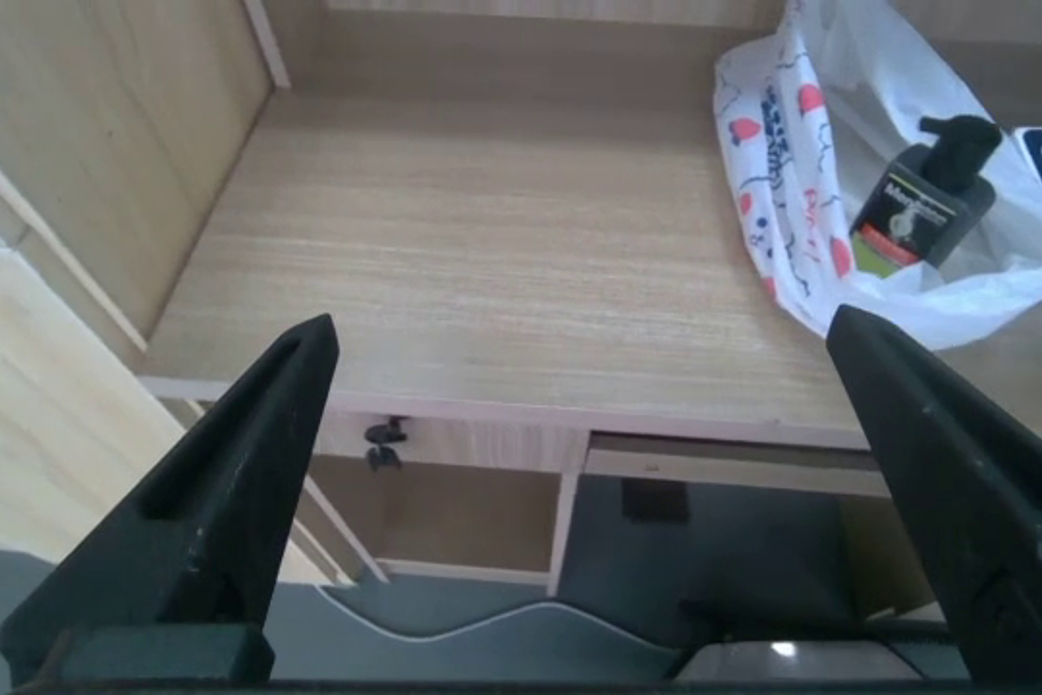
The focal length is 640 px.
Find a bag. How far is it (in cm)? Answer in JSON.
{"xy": [888, 85], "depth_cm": 48.0}
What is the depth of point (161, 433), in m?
0.51
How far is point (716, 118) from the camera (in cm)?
51.4
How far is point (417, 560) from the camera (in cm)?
89.4
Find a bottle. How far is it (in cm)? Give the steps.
Position in the image: (934, 195)
Opposite edges: (888, 169), (972, 228)
Span in the image = √((972 - 888)² + (228 - 169)²) = 103 px
Real span ≈ 6.1 cm
Distance = focal length × real span / span in the image = 640 × 6.1 / 103 = 37.9 cm
